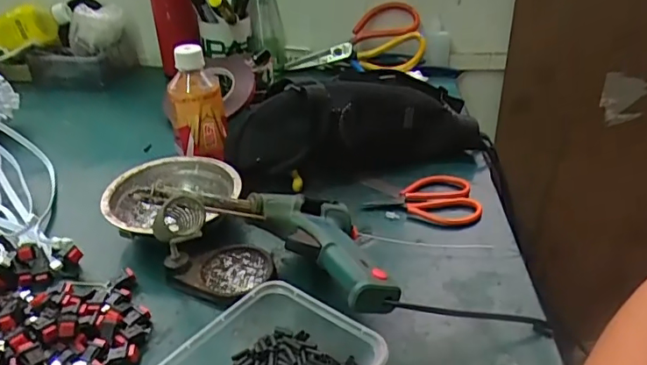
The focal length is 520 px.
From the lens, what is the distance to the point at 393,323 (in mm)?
402

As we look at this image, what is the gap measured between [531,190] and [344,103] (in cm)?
44.3

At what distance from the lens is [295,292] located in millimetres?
383

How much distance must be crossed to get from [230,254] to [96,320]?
120 mm

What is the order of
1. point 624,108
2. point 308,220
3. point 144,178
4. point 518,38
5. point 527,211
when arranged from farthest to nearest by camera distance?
1. point 527,211
2. point 624,108
3. point 518,38
4. point 144,178
5. point 308,220

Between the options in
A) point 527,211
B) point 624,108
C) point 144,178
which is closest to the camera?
point 144,178

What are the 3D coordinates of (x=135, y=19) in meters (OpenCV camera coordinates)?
(-0.297, -0.256, 0.819)

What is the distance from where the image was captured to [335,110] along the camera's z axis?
54.3 centimetres

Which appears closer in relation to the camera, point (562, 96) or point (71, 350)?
point (71, 350)

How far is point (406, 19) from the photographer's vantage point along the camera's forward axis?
0.64 metres

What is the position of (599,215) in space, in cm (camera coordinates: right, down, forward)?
(44.5, 5.3, 83.8)

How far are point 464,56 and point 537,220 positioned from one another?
338 millimetres

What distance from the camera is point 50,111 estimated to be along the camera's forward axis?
0.71m

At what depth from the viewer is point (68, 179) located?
0.58 meters

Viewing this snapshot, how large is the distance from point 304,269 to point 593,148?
54.8cm

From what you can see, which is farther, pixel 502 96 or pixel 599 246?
pixel 599 246

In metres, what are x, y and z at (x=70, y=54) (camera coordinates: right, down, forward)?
(-0.384, -0.193, 0.787)

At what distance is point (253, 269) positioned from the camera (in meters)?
0.45

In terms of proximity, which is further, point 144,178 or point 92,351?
point 144,178

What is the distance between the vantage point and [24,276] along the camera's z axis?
0.44 m

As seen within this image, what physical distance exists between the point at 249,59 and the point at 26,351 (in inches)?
18.89

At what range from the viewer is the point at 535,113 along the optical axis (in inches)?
30.71

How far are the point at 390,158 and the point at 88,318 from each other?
337 millimetres
